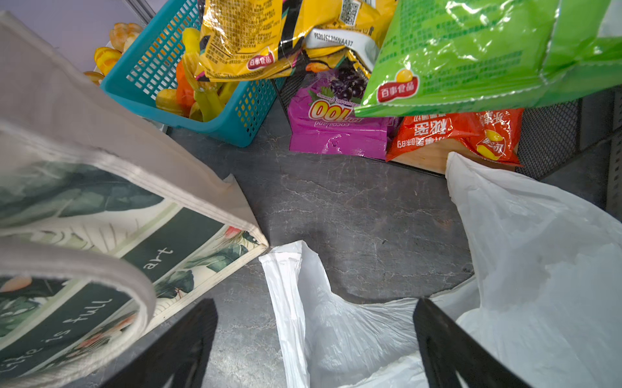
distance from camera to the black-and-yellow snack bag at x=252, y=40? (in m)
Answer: Roughly 0.167 m from the viewpoint.
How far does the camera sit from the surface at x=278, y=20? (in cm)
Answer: Roughly 15.1 cm.
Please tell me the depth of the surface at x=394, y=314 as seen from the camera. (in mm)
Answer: 248 mm.
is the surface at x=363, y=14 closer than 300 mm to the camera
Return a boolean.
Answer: true
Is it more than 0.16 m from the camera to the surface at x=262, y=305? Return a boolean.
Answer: true
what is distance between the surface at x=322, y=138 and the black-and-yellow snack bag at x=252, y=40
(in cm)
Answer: I'd say 13.2 cm.
